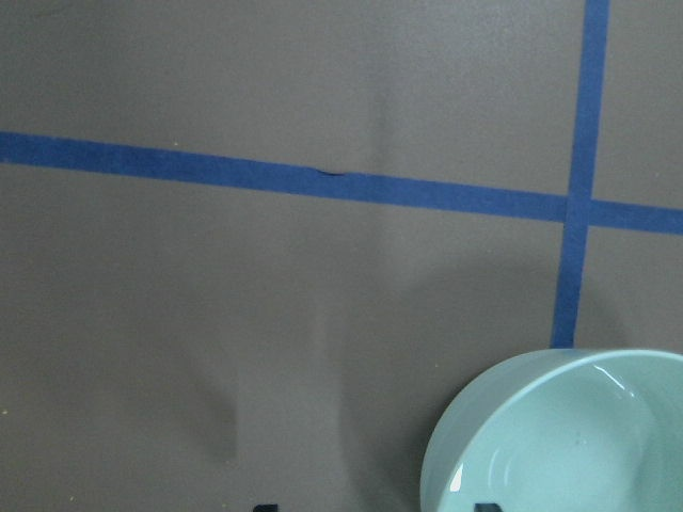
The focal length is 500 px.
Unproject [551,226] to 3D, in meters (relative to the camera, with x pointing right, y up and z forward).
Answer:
(0.079, 0.012, 0.187)

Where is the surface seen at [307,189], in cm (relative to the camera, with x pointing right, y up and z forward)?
(-1.2, 2.4, 17.4)

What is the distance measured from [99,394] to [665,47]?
24.3 centimetres

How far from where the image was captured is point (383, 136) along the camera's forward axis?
17.6cm

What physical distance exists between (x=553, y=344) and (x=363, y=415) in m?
0.078

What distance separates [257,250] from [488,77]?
104 millimetres

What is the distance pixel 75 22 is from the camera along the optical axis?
0.526ft

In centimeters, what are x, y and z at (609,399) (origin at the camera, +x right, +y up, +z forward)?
(10.2, -5.4, 18.8)

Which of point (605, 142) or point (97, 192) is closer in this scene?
point (97, 192)

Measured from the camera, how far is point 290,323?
177 millimetres

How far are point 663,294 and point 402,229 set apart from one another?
0.109 metres

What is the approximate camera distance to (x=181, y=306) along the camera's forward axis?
17.2 centimetres

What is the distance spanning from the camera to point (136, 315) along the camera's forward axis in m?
0.170

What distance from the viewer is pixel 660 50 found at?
7.37 inches

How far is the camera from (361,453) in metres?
0.184

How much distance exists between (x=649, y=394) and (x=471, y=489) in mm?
73

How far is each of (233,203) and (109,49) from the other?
6.4cm

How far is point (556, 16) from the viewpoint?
7.12 inches

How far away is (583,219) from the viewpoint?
18.8cm
